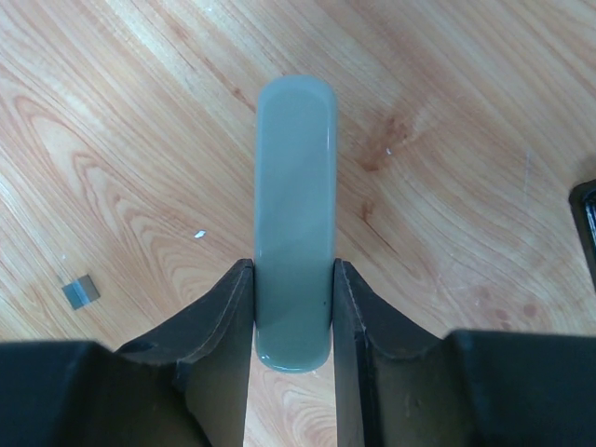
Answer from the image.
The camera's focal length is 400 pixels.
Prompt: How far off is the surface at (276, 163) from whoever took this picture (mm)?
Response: Approximately 134 mm

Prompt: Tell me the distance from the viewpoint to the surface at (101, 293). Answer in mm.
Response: Approximately 212 mm

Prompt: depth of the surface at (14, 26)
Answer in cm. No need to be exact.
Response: Approximately 19 cm

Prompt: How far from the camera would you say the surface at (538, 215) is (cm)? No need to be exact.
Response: Approximately 16 cm

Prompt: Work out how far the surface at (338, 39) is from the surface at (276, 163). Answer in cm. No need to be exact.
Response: Approximately 7 cm

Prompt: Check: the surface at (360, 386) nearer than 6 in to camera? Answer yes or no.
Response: Yes

